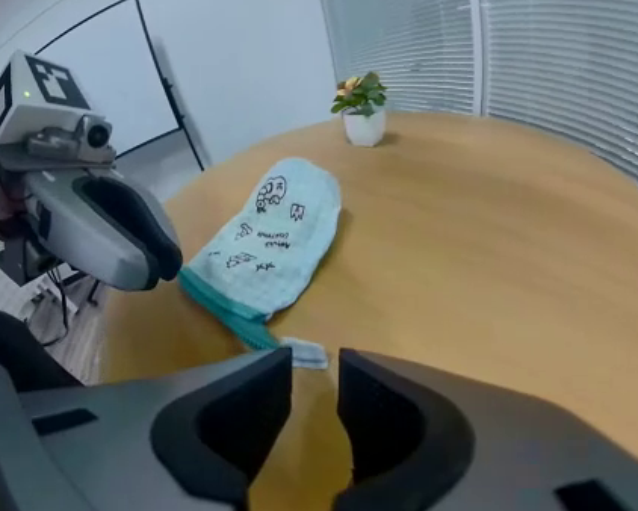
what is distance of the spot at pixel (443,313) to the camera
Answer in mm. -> Somewhere near 156 mm.
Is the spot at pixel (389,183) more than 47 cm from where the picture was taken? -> No
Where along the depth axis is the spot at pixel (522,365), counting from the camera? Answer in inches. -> Depth: 4.5 in.
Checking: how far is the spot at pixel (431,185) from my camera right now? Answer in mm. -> I'd say 290 mm.
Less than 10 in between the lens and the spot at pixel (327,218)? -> Yes
